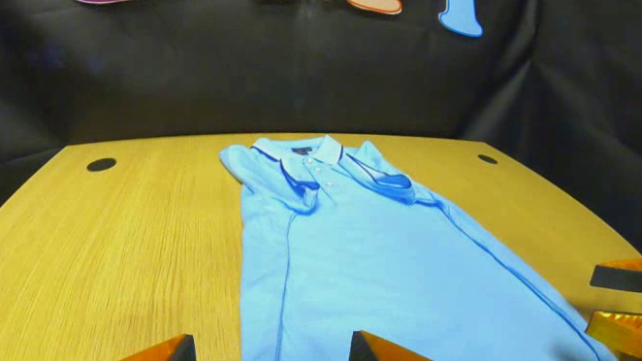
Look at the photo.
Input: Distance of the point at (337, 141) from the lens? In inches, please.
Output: Close to 25.4 inches.
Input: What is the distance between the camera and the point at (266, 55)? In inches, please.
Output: Maybe 22.1 inches.
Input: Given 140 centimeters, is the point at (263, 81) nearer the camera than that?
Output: Yes.
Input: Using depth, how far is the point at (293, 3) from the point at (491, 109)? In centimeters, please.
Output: Just about 64.1 centimeters.
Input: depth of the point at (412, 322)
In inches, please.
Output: That's 8.8 inches.
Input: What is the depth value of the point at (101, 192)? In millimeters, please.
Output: 360 millimeters.
